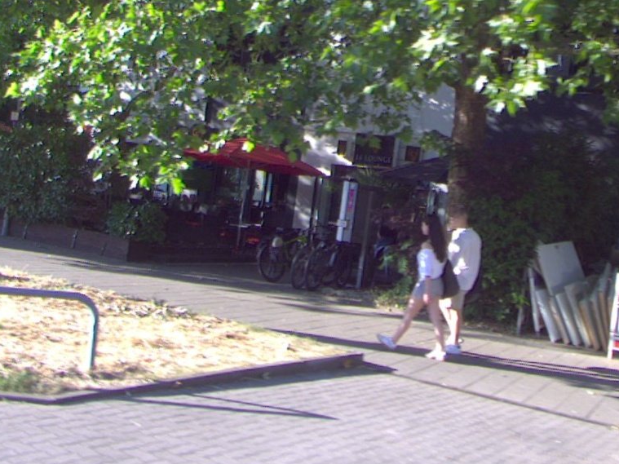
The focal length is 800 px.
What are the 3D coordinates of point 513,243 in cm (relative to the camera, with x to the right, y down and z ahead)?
(293, 15, 1137)

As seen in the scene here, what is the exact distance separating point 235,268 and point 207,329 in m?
8.62

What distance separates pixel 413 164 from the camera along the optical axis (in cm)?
1687

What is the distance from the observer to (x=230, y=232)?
2043cm

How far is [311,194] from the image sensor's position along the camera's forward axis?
2136cm

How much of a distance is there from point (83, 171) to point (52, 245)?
6.66 ft

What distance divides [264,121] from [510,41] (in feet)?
12.5

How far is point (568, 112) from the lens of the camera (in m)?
17.5

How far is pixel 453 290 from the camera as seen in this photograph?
9.06m

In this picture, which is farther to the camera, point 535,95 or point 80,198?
point 80,198

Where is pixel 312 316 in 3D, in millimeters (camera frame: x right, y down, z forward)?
(57, 1141, 11389)

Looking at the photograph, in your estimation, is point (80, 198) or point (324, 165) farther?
point (324, 165)

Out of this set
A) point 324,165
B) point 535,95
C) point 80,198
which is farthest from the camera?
point 324,165

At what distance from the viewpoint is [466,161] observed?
11831mm

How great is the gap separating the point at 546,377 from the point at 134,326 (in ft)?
14.7

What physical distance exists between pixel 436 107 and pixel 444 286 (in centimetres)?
1077

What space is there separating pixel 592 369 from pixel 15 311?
6628 millimetres

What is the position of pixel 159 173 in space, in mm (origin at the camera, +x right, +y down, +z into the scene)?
(-1618, -615, 8829)

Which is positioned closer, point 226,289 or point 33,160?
point 226,289

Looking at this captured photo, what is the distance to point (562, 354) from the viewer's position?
34.7ft

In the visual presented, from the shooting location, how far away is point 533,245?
11412mm

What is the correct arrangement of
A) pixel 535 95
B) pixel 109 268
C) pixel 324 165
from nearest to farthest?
pixel 535 95
pixel 109 268
pixel 324 165

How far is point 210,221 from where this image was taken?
58.2 feet
